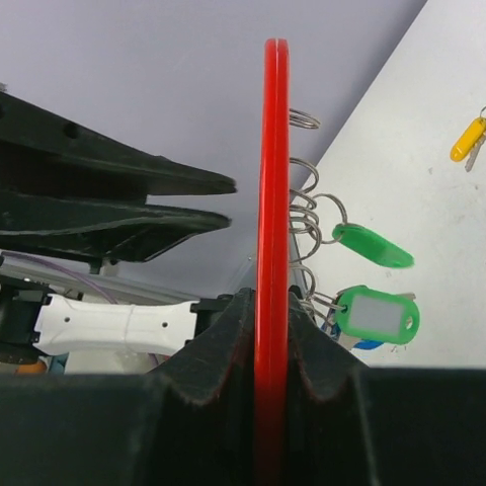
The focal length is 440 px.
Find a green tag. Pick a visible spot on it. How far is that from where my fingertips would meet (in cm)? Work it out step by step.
Where the fingertips would meet: at (266, 296), depth ≈ 14.9 cm
Green tag: at (378, 316), depth ≈ 18.2 cm
Ahead = object depth − fingertip depth = 18.2 − 14.9 = 3.3 cm
Right of the fingertips ≈ 4.6 cm
Down from the fingertips ≈ 1.2 cm
Distance = √(ahead² + right² + down²) = √(3.3² + 4.6² + 1.2²) = 5.8 cm
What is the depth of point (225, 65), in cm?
61.6
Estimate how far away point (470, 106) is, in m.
0.447
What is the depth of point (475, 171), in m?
0.417
